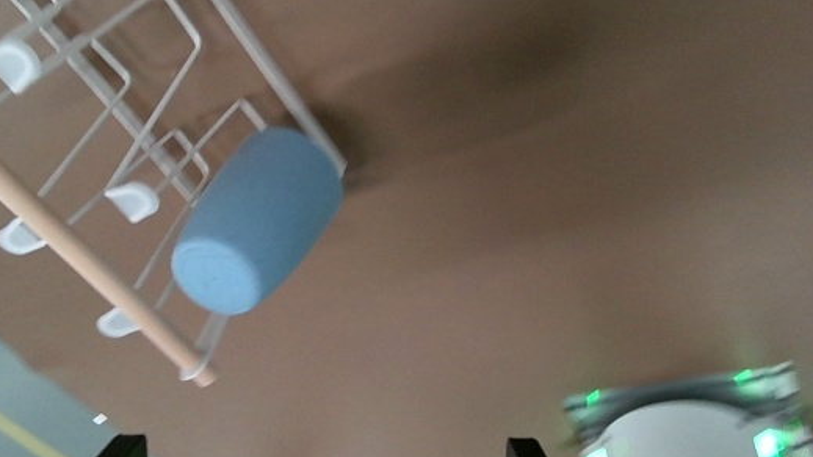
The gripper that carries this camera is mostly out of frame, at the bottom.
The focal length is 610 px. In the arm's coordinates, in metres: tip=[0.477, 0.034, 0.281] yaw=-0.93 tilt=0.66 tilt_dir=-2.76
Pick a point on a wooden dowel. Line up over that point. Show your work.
Wooden dowel: pixel (19, 202)
Spot straight below the gripper: (435, 22)
Offset right in the picture: about -0.181 m
Offset up in the picture: about -0.028 m
Picture right, in the arm's axes = (cos(yaw), sin(yaw)) = (cos(-0.93), sin(-0.93)) = (0.598, -0.802)
Picture up, in the arm's axes = (-sin(yaw), cos(yaw)) = (0.802, 0.598)
Move = offset right * picture right + offset up * picture up = -0.181 * (0.598, -0.802) + (-0.028) * (0.802, 0.598) = (-0.131, 0.128) m
Target = tip + move = (0.477, 0.034) + (-0.131, 0.128) = (0.346, 0.162) m
Length of the move = sqrt((-0.131)^2 + 0.128^2) = 0.183 m
Lined up before the move (within 0.02 m)? 0.183 >= 0.02, so no
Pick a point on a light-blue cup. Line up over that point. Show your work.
Light-blue cup: pixel (254, 219)
Spot straight below the gripper: (435, 22)
Offset right in the picture: about -0.079 m
Offset up in the picture: about -0.058 m
Picture right, in the arm's axes = (cos(yaw), sin(yaw)) = (cos(-0.93), sin(-0.93)) = (0.598, -0.802)
Picture up, in the arm's axes = (-sin(yaw), cos(yaw)) = (0.802, 0.598)
Move = offset right * picture right + offset up * picture up = -0.079 * (0.598, -0.802) + (-0.058) * (0.802, 0.598) = (-0.094, 0.029) m
Target = tip + move = (0.477, 0.034) + (-0.094, 0.029) = (0.383, 0.063) m
Length of the move = sqrt((-0.094)^2 + 0.029^2) = 0.098 m
Lined up before the move (within 0.02 m)? 0.098 >= 0.02, so no
